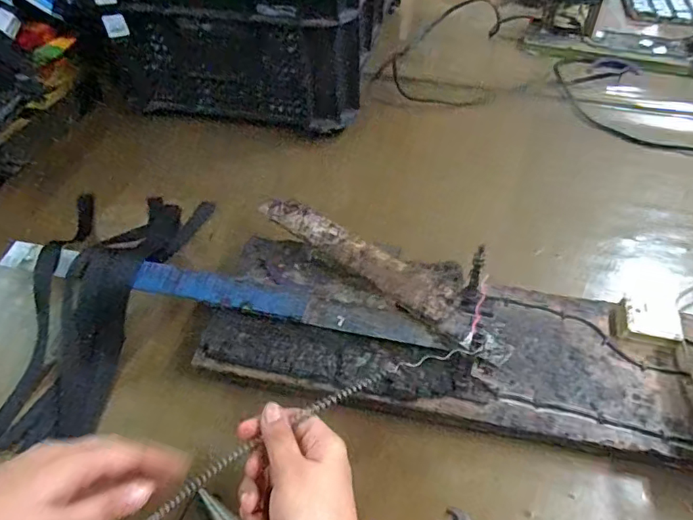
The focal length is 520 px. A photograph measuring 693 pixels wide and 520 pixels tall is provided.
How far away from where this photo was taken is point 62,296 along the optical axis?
1.576ft

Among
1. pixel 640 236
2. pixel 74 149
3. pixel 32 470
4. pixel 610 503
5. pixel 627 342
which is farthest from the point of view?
pixel 74 149

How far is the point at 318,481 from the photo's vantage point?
0.299 m

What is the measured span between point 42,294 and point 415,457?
0.368m

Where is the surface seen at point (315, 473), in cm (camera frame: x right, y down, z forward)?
(-1.8, 12.5, 30.2)

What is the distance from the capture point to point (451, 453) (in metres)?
0.411

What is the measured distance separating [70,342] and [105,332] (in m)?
0.030

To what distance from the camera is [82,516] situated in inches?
11.73

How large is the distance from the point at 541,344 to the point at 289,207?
274 millimetres

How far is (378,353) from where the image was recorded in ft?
1.449

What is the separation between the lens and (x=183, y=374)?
48.2 cm

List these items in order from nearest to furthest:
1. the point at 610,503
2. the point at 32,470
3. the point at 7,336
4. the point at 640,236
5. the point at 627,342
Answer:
the point at 32,470 → the point at 610,503 → the point at 627,342 → the point at 7,336 → the point at 640,236

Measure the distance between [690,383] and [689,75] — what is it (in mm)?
607

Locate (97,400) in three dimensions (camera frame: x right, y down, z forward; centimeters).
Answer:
(-21.7, 12.3, 46.0)

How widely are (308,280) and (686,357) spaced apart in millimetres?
346

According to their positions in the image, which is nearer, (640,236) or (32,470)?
(32,470)

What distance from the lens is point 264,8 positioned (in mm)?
614

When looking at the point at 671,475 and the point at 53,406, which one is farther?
the point at 53,406

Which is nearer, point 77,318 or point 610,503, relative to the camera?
point 610,503

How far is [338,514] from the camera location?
292 mm

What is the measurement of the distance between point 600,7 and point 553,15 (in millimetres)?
77

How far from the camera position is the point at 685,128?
2.352 feet

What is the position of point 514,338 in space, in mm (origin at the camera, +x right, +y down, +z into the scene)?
(153, 72, 462)
